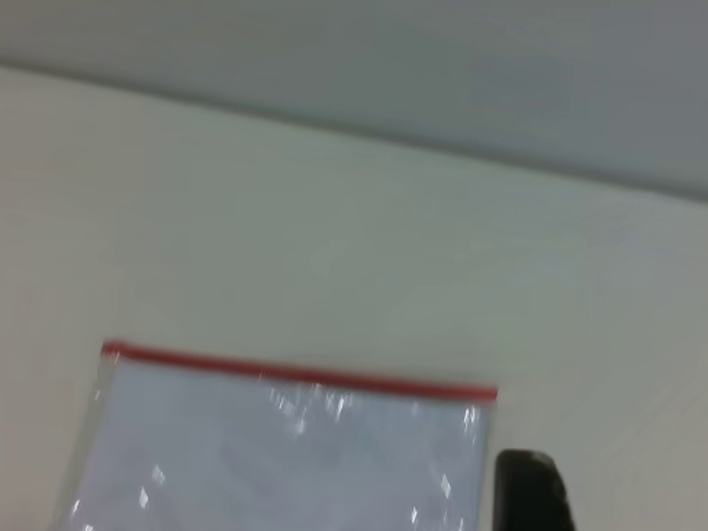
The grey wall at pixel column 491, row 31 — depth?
67.1 cm
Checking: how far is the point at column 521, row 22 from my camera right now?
65.3 cm
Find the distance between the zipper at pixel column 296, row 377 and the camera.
71.0 cm
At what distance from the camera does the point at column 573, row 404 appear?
68.1 cm
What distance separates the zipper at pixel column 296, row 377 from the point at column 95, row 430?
16.4 cm
